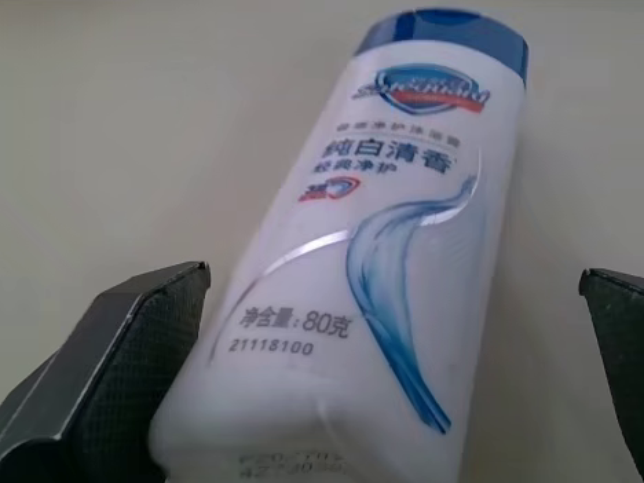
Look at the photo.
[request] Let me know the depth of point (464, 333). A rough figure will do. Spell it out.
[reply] Eight centimetres.
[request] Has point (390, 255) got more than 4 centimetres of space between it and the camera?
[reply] Yep.
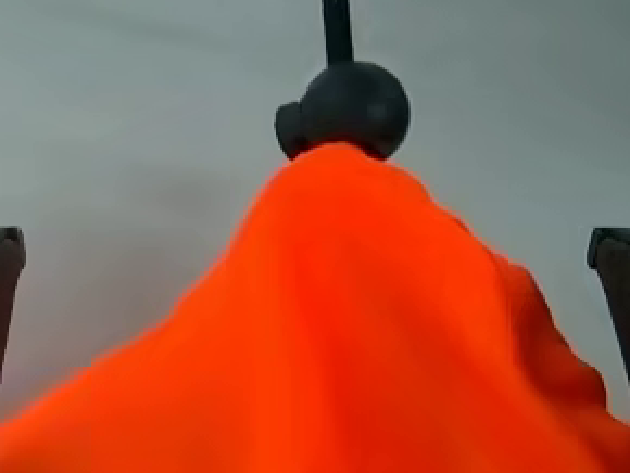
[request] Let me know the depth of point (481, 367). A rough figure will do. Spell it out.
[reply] Ten centimetres.
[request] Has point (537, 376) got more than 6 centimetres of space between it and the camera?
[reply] Yep.
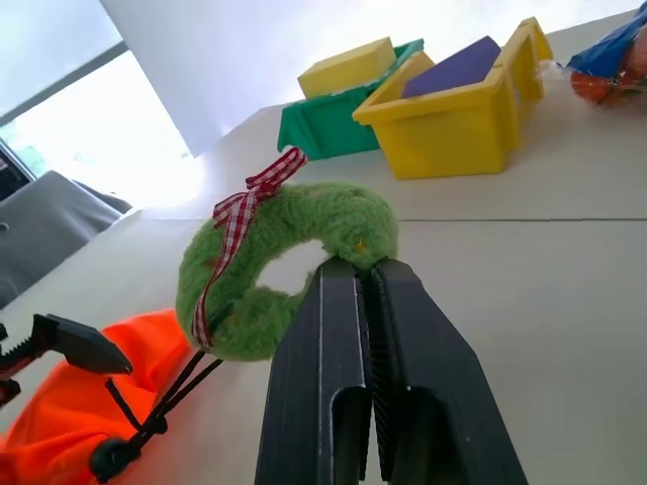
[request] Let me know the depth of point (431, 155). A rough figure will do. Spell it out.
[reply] Thirty-five centimetres.
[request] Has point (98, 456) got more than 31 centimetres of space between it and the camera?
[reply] Nope.
